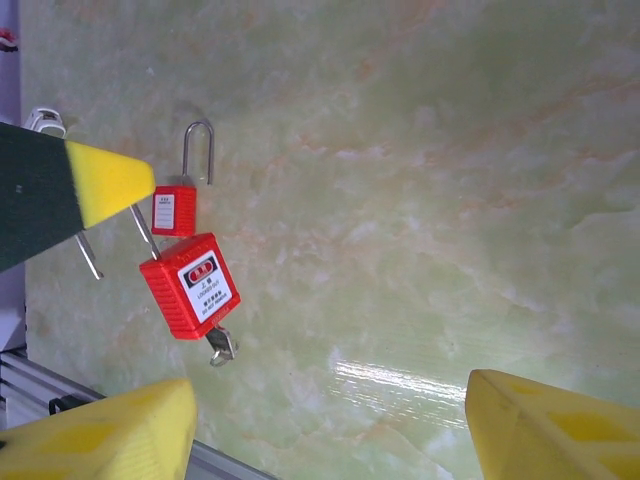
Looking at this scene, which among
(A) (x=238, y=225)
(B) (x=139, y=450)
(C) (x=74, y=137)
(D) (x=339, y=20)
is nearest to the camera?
(B) (x=139, y=450)

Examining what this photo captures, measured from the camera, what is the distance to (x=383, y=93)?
25.5 centimetres

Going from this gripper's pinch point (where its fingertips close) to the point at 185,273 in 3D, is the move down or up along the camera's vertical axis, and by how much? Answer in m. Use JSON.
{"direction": "up", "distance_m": 0.020}

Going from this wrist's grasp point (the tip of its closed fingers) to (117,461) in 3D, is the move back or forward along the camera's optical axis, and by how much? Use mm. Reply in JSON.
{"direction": "back", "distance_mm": 31}

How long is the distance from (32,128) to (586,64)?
1.836ft

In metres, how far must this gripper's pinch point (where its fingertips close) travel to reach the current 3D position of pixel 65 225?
0.13

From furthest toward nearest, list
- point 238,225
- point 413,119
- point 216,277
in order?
point 238,225 > point 413,119 > point 216,277

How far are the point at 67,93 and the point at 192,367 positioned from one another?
37.8 cm

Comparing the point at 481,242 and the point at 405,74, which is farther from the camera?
the point at 405,74

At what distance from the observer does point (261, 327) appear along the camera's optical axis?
318 millimetres

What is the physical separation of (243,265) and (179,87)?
0.599 feet

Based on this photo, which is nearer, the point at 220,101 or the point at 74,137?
the point at 220,101

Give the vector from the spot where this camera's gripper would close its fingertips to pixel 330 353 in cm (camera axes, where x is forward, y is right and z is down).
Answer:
(19.0, 0.4, 4.6)

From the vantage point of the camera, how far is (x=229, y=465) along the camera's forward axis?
344mm

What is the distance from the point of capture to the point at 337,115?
274mm

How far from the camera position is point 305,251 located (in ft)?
0.96

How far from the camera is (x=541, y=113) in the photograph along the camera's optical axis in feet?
0.68

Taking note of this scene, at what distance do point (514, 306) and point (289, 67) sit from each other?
22.8cm

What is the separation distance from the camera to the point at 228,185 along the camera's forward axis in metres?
0.33

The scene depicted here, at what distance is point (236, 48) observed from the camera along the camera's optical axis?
0.32 metres

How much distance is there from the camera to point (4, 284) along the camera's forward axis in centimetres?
61.9

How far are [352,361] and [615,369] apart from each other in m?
0.15

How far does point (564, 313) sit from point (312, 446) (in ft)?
0.66

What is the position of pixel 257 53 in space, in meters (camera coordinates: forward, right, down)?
(0.312, -0.053, -0.151)

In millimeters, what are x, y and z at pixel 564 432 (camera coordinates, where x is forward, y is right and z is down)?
(64, 40, 32)

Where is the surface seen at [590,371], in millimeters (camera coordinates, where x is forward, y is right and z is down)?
(198, 138, 67)
